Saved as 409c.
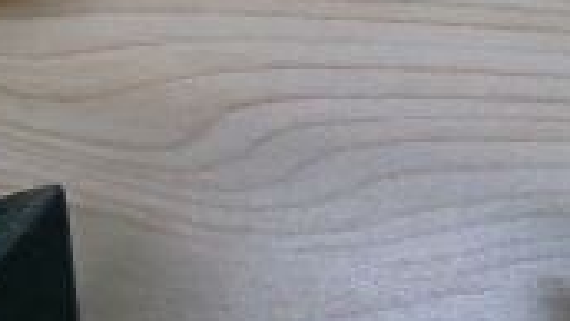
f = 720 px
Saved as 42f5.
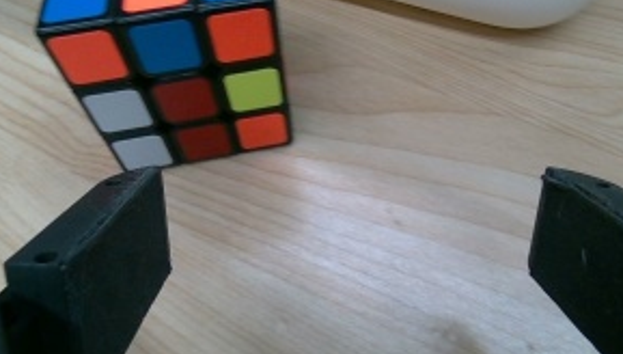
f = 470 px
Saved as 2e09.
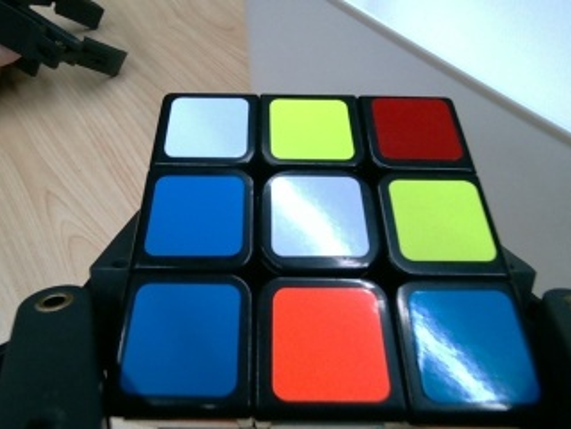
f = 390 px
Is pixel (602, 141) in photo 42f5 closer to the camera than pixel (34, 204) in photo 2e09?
yes
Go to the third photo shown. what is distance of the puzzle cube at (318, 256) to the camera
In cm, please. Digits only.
5.5
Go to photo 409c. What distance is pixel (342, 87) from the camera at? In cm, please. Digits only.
12.4
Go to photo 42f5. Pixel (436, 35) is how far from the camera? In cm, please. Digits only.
18.3
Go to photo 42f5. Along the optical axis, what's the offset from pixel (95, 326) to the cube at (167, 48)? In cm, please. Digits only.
4.7
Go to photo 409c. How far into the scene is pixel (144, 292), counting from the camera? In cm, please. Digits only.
10.4
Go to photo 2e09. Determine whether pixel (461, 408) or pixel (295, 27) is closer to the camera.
pixel (461, 408)
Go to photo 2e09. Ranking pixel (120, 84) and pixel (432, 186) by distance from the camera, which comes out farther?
pixel (120, 84)
